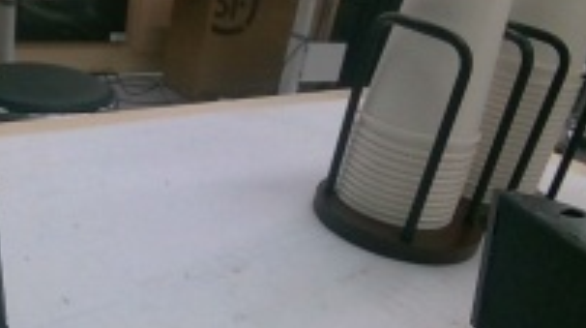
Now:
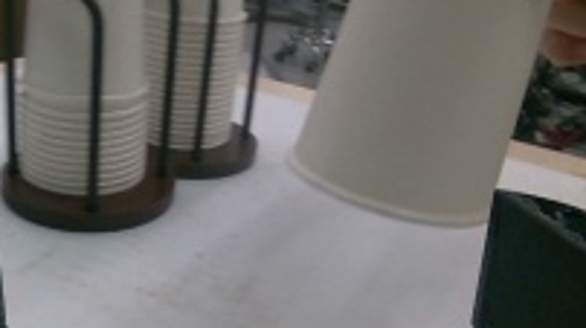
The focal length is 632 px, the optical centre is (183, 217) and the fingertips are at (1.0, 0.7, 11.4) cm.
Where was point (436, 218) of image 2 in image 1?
out of view
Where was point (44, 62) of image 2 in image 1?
[390, 97]
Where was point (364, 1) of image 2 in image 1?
out of view
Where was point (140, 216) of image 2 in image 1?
[448, 256]
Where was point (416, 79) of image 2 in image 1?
out of view
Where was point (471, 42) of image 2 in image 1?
out of view
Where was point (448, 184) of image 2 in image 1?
out of view
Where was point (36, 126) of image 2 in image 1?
[368, 154]
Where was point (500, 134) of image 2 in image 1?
out of view
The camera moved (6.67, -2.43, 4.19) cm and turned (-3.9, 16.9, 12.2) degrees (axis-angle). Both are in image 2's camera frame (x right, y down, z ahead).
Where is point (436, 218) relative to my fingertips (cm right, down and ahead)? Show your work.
In image 1: out of view, so can't triangulate
Depth by eye ≈ 19.5 cm
Right of the camera = (x − centre x) × depth ÷ focal length = (436 − 183) × 19.5 ÷ 632 = 7.8 cm
Down from the camera = (y − centre y) × depth ÷ focal length = (218 − 217) × 19.5 ÷ 632 = 0.0 cm
Offset = (right, down, depth) − fingertips = (7.8, 0.0, 19.5) − (1.0, 0.7, 11.4) = (6.8, -0.7, 8.1) cm
Between the fingers? no
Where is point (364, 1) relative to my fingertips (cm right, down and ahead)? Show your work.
In image 1: out of view, so can't triangulate
Depth by eye ≈ 19.5 cm
Right of the camera = (x − centre x) × depth ÷ focal length = (364 − 183) × 19.5 ÷ 632 = 5.6 cm
Down from the camera = (y − centre y) × depth ÷ focal length = (1 − 217) × 19.5 ÷ 632 = -6.7 cm
Offset = (right, down, depth) − fingertips = (5.6, -6.7, 19.5) − (1.0, 0.7, 11.4) = (4.6, -7.4, 8.1) cm
Between the fingers? no
